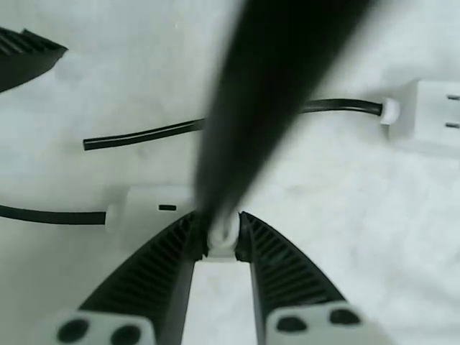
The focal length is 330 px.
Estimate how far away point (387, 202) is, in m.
0.14
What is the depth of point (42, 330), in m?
0.07
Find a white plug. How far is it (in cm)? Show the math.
Position in the image: (425, 127)
Edge pixels: (420, 80), (420, 151)
Size in the image = 151 - 80 = 71 px
Actual size ≈ 3.0 cm
Depth = focal length · actual size / size in the image = 330 · 3.0 / 71 = 13.9 cm
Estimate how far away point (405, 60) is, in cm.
14.0
